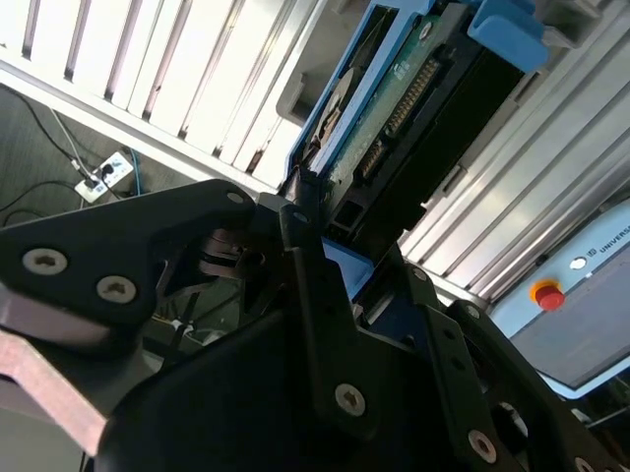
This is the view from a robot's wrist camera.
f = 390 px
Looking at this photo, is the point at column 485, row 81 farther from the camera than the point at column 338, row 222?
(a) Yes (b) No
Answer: b
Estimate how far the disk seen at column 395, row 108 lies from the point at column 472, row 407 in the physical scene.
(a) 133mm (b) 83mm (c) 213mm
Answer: b
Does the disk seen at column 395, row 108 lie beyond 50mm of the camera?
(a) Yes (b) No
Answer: a
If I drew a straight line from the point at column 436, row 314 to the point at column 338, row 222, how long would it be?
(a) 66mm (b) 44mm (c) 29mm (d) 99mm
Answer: b
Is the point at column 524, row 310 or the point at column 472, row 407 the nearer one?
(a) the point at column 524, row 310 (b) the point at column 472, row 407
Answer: b
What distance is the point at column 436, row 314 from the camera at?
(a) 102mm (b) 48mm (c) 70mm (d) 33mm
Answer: a
